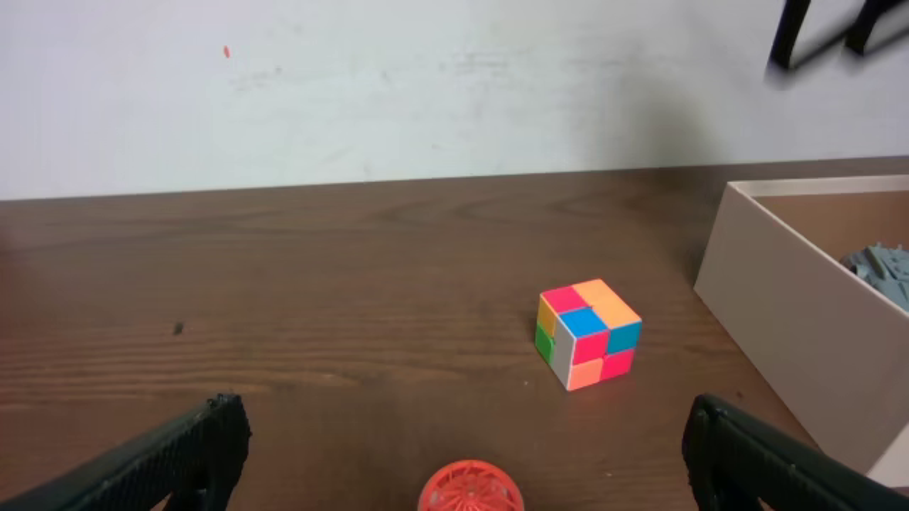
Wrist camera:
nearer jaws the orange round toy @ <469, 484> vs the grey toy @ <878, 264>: orange round toy
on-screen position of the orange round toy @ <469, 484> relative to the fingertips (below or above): below
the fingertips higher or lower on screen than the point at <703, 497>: higher
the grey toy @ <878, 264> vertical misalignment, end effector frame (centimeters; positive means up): -6.8
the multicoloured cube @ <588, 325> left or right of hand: right
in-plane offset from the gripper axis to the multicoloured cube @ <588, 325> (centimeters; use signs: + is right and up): [8.3, -9.5]
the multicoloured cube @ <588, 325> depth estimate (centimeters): 29.1
